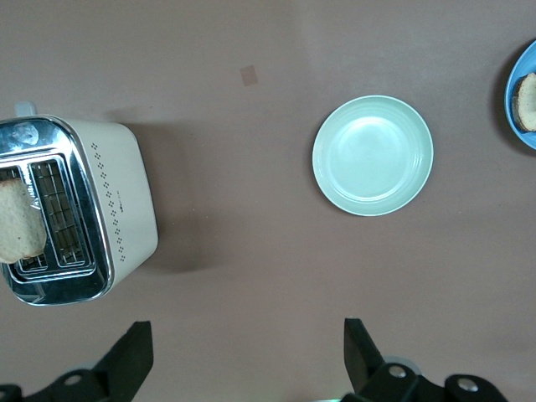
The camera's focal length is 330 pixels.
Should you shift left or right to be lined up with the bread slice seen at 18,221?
Left!
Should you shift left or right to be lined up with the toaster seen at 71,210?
Left!
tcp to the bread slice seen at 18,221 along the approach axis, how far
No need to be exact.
25 centimetres or so.
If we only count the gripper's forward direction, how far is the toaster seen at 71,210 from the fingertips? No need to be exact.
I'd say 25 centimetres.
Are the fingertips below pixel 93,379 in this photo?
No.
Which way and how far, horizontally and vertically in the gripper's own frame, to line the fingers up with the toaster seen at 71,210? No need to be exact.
You'd move 25 centimetres left and 3 centimetres up.
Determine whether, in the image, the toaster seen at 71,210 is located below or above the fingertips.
In the image, the toaster seen at 71,210 is above the fingertips.
